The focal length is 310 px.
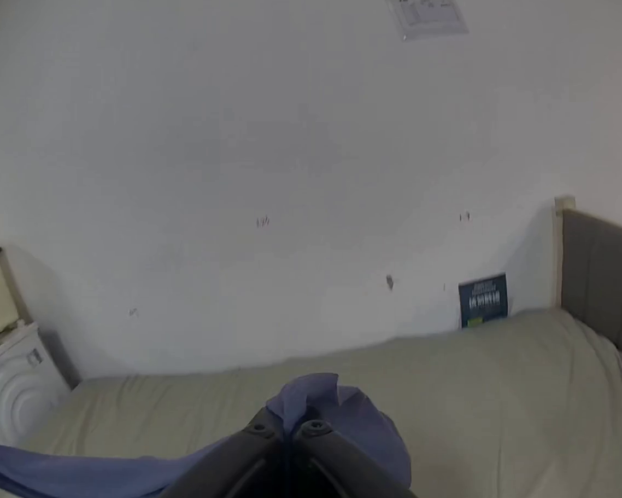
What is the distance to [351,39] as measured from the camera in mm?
798

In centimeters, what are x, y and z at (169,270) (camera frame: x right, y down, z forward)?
(-50.8, 6.9, 103.5)

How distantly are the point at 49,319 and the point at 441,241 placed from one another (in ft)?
5.957

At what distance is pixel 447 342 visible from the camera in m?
0.860

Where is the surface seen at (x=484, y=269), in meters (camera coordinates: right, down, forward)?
(0.574, 0.056, 0.927)

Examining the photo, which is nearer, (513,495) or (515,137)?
(513,495)

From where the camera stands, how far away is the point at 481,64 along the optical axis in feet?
2.527

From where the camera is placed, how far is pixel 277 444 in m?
0.079

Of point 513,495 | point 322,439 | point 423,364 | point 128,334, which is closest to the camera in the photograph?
point 322,439

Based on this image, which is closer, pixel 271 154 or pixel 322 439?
pixel 322 439

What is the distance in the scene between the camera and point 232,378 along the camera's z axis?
96.5cm

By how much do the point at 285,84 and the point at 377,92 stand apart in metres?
0.271

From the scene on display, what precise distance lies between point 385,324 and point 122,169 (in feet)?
3.512

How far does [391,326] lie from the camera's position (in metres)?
1.004

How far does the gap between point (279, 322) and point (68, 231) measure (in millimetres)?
973

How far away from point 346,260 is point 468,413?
565 mm

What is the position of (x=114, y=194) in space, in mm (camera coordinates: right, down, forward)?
(-717, -217, 986)

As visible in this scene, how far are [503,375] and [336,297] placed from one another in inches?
21.99

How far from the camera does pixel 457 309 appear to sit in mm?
969

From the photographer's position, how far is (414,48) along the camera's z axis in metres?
0.785

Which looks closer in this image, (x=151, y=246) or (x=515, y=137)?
(x=515, y=137)

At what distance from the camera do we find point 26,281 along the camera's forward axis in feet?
3.779

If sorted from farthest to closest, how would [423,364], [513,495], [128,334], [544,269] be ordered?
[128,334]
[544,269]
[423,364]
[513,495]
